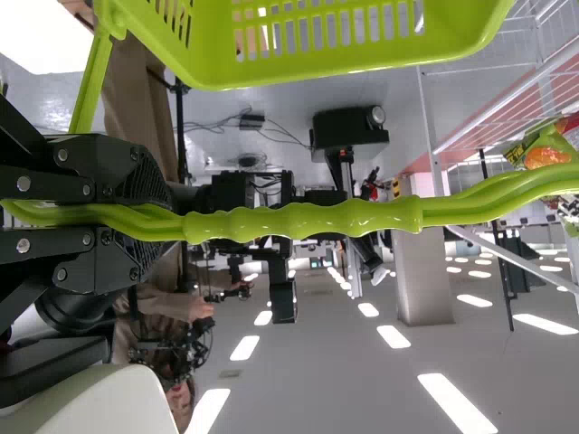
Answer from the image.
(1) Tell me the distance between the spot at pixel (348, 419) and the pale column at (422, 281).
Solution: 2.93m.
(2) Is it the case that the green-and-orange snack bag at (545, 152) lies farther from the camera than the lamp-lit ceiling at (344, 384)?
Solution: No.
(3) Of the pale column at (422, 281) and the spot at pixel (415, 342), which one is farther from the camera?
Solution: The pale column at (422, 281).
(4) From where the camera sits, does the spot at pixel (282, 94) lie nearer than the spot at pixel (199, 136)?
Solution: Yes.
